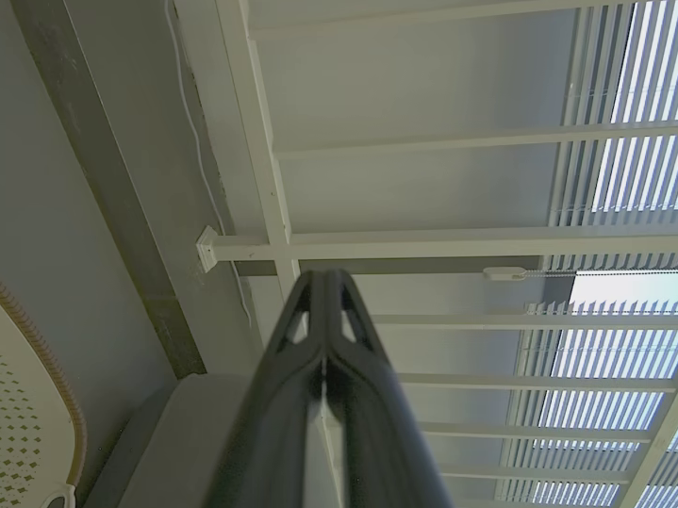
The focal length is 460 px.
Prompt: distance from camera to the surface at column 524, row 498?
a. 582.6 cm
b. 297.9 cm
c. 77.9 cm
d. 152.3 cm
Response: d

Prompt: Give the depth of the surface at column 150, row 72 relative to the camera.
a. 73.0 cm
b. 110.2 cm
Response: a

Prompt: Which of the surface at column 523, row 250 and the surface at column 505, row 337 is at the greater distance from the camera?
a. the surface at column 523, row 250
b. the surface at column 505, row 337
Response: b

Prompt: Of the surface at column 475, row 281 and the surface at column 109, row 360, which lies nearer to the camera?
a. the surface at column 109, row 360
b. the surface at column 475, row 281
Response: a

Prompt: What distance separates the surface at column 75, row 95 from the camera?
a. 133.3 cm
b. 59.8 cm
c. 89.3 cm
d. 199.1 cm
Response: b

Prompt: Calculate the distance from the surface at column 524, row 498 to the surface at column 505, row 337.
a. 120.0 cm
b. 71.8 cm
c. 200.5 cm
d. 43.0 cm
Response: b

